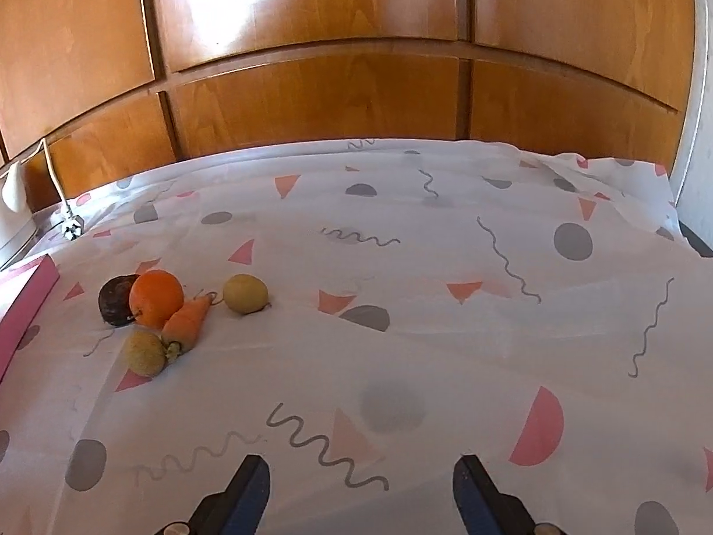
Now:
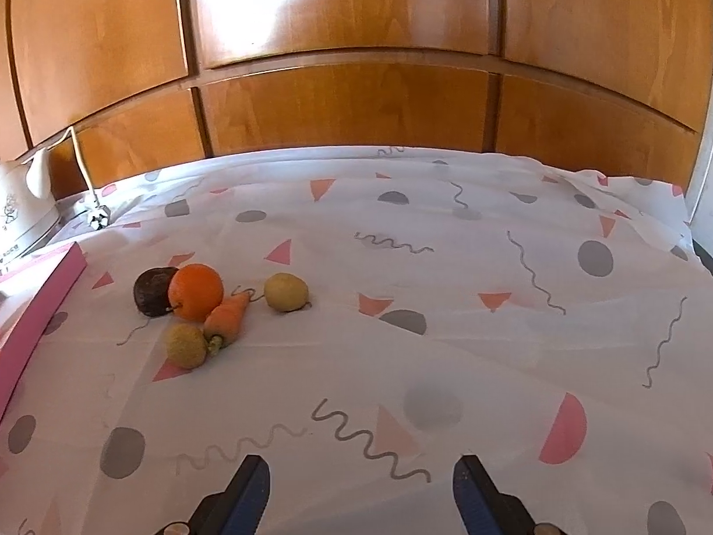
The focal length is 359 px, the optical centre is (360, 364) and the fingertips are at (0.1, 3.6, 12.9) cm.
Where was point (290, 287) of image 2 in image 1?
[247, 288]
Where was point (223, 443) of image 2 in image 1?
[180, 453]
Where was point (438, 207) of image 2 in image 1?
[408, 197]
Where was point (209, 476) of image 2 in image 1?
[166, 487]
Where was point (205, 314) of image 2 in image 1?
[164, 320]
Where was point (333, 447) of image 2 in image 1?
[287, 455]
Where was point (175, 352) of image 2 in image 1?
[133, 361]
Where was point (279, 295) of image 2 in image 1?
[237, 298]
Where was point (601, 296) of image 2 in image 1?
[580, 281]
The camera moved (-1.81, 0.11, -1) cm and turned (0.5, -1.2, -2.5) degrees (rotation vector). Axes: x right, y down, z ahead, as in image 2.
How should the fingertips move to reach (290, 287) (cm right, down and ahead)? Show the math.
In image 1: (247, 288)
Lens distortion: too large to triangulate
Depth by eye ≈ 22.0 cm
Right of the camera ≈ -4.4 cm
Down from the camera ≈ -4.9 cm
Offset = (right, down, depth) - fingertips = (-4.4, -4.9, 22.0) - (0.1, 3.6, 12.9) = (-4.5, -8.5, 9.1) cm
Would the fingertips close on that exact spot? no
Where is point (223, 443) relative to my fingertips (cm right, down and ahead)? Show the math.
In image 1: (180, 453)
Lens distortion: too large to triangulate
Depth by eye ≈ 16.4 cm
Right of the camera ≈ -6.7 cm
Down from the camera ≈ 3.9 cm
Offset = (right, down, depth) - fingertips = (-6.7, 3.9, 16.4) - (0.1, 3.6, 12.9) = (-6.8, 0.3, 3.5) cm
Would the fingertips close on that exact spot? no
